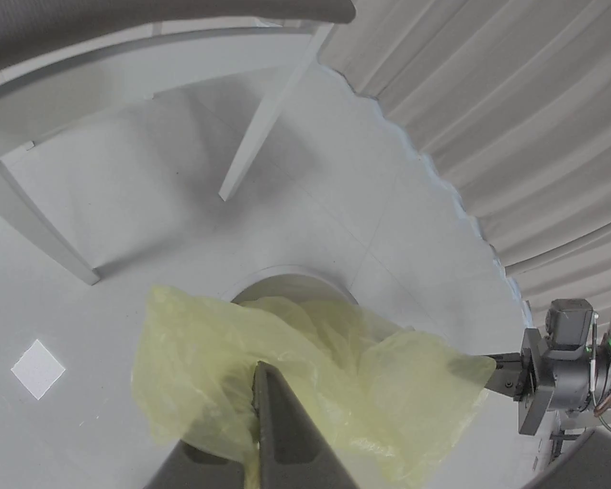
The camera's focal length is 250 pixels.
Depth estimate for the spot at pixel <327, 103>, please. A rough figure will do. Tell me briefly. Measured from the camera, the spot at pixel <327, 103> is 91 cm away.
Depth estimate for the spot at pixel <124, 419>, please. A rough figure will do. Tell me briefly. Measured from the camera, the spot at pixel <124, 419> is 30 cm away.
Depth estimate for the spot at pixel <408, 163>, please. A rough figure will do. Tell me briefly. Measured from the camera, the spot at pixel <408, 163> is 107 cm away.
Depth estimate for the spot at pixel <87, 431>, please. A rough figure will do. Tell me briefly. Measured from the camera, the spot at pixel <87, 431> is 25 cm away.
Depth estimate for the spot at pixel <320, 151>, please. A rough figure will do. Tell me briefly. Measured from the camera, the spot at pixel <320, 151> is 77 cm away.
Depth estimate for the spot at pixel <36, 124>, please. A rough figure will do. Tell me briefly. Measured from the camera, the spot at pixel <36, 124> is 8 cm away.
